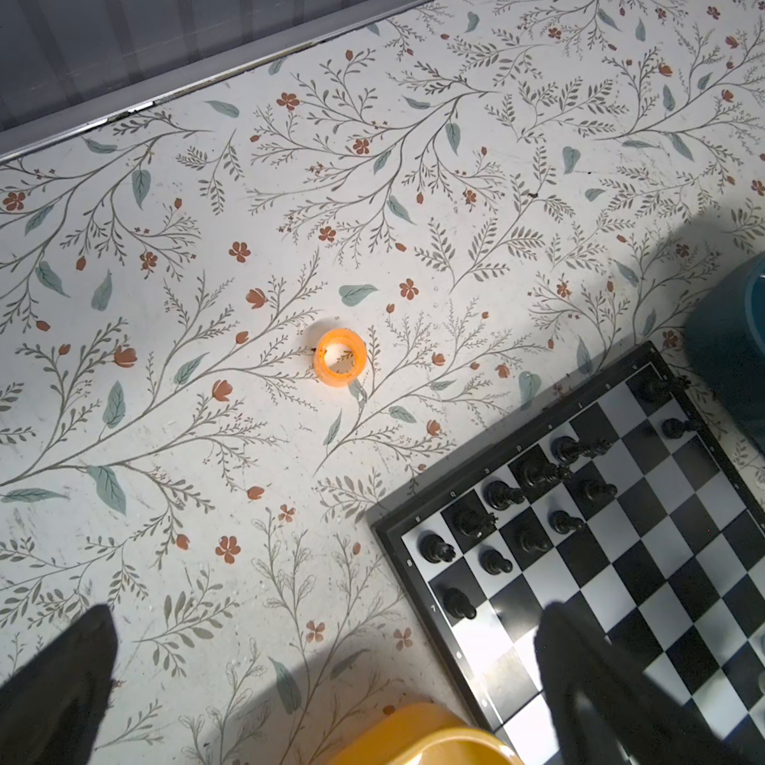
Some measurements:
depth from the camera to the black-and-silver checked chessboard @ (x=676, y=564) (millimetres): 322
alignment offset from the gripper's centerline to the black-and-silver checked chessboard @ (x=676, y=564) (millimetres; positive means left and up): (-265, -171)
